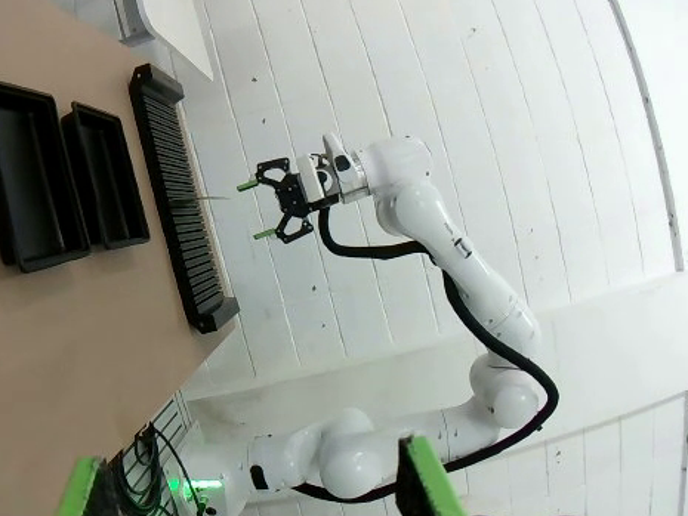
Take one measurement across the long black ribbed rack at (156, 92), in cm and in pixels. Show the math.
Physical size: about 47.5 cm
Opposite edges: (148, 66), (216, 329)
Size in pixels = sqrt((216 - 148)^2 + (329 - 66)^2) = 272 px
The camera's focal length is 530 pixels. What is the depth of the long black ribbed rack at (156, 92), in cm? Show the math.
Distance = focal length * physical size / size in pixels = 530 * 47.5 / 272 = 92.6 cm
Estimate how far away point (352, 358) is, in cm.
207.3
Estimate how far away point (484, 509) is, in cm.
205.2
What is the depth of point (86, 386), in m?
0.547
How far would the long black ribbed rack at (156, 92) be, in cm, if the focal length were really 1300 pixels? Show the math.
Distance = focal length * physical size / size in pixels = 1300 * 47.5 / 272 = 227.0 cm
